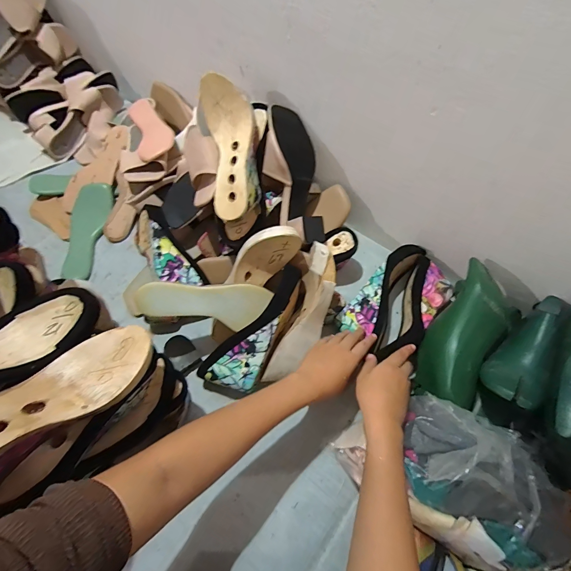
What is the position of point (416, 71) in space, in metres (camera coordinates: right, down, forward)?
(0.163, -0.265, 0.400)

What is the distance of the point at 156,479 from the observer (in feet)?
0.98

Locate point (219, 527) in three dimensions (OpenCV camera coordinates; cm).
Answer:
(-9.6, 34.9, 46.6)

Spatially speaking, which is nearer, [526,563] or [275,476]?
[526,563]

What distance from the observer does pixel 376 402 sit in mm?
396

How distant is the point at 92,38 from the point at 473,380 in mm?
1139

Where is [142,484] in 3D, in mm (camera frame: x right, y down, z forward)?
(-127, 178, 288)

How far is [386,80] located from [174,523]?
2.229 feet

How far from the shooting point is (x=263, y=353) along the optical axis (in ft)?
1.67

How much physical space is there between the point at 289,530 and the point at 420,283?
1.435 ft

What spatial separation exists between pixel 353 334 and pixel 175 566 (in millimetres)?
405

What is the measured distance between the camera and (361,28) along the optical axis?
1.330ft

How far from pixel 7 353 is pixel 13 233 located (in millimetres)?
206

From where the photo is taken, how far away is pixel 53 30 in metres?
0.79

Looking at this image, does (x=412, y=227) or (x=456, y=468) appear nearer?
(x=456, y=468)

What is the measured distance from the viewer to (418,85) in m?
0.41

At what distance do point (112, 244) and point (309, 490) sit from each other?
0.60m

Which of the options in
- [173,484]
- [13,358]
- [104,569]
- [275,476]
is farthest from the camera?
[275,476]

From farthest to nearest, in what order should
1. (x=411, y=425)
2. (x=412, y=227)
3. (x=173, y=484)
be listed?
1. (x=412, y=227)
2. (x=411, y=425)
3. (x=173, y=484)

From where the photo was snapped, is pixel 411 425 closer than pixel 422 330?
Yes

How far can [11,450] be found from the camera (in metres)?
0.27

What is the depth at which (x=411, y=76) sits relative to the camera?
40.7cm

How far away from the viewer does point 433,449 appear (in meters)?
0.39
